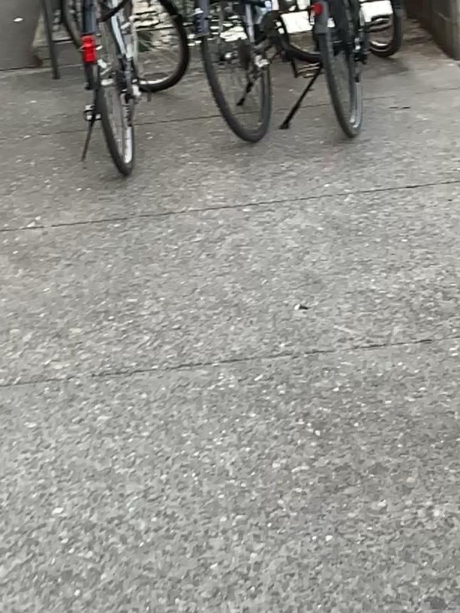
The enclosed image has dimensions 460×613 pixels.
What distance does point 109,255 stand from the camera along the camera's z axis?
12.4 ft

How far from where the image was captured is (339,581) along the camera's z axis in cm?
226

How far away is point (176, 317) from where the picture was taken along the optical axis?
10.9 ft

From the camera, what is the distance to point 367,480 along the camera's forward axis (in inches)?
100

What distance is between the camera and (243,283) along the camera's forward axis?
11.4ft

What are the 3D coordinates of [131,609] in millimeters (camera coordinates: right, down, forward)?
(-182, 556, 2229)

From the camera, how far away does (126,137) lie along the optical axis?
14.8 ft

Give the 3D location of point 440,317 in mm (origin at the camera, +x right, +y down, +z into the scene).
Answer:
(553, 27, 3178)

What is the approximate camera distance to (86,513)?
2.51 meters

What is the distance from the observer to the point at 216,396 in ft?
9.54

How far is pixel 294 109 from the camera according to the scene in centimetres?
491
